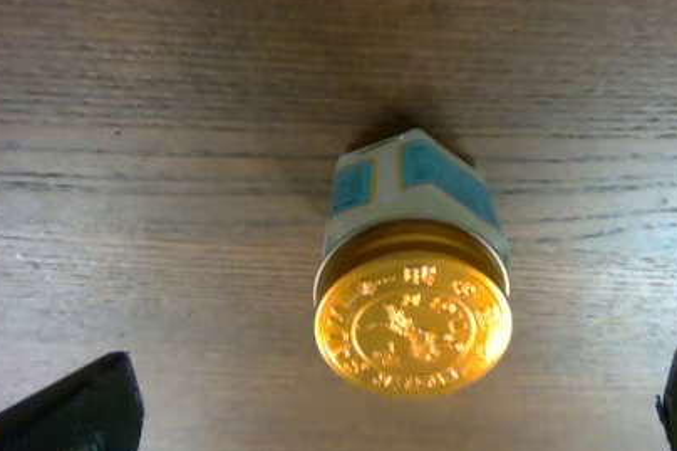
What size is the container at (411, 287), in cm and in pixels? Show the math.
True size ≈ 6.0 cm
Opposite edges: (404, 135), (416, 395)
Size in pixels = sqrt((416 - 404)^2 + (395 - 135)^2) = 260 px
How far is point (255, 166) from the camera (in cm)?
14.5
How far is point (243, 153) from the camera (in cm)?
14.3
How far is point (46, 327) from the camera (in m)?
0.17
